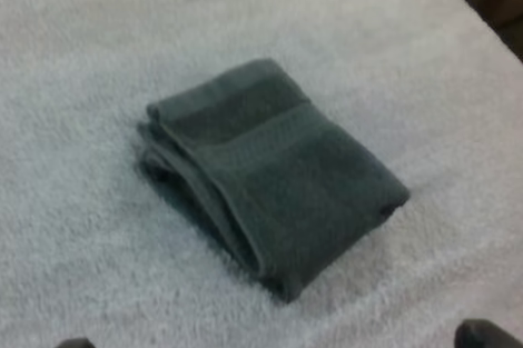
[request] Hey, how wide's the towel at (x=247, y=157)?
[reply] approximately 15.0 cm
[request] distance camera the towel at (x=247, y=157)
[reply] approximately 43.5 cm
